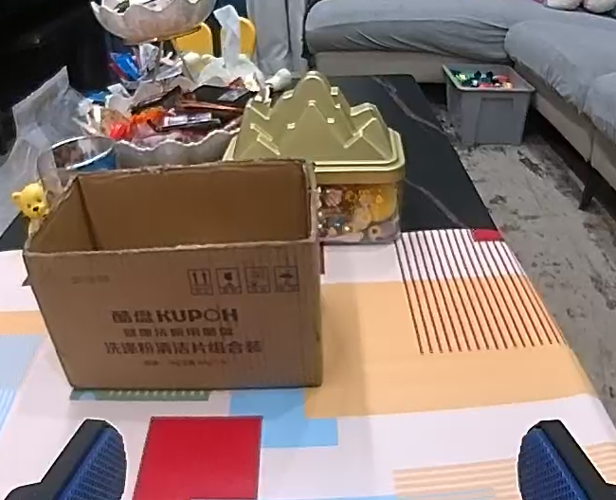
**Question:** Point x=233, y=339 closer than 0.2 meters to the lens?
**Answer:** nope

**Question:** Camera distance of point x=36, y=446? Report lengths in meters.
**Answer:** ~0.438 meters

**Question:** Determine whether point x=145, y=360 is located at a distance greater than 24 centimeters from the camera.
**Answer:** yep

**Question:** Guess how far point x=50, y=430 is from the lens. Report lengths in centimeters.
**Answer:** ~45.5 centimeters

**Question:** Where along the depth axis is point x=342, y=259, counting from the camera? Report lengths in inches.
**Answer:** ~25.9 inches

